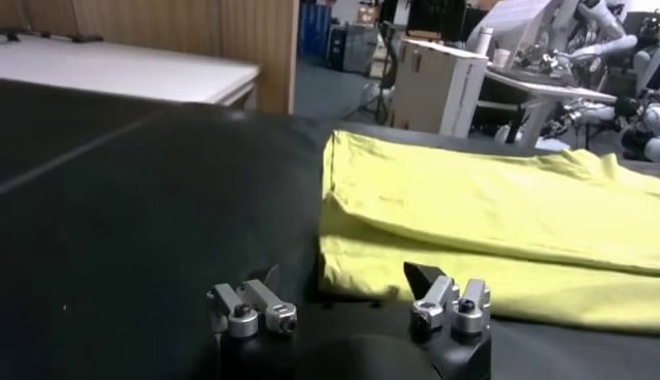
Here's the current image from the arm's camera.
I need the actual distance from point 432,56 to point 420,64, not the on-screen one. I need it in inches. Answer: ~5.2 inches
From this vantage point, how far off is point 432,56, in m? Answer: ~1.291 meters
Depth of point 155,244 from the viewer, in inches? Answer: ~10.1 inches
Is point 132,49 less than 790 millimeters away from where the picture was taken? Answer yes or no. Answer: no
